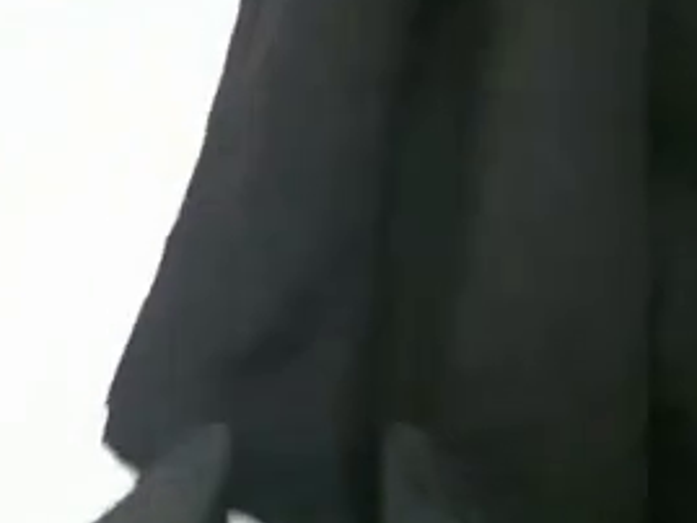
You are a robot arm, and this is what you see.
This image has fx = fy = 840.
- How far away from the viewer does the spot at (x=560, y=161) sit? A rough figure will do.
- 12 cm
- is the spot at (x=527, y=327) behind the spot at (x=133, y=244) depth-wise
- no
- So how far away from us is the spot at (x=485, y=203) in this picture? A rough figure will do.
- 12 cm
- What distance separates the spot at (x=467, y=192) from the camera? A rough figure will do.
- 12 cm
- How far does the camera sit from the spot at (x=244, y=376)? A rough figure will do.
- 12 cm
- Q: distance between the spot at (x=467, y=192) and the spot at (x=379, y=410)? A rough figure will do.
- 3 cm
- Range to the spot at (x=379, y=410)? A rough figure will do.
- 12 cm
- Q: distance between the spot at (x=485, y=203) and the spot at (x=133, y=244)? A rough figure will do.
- 9 cm
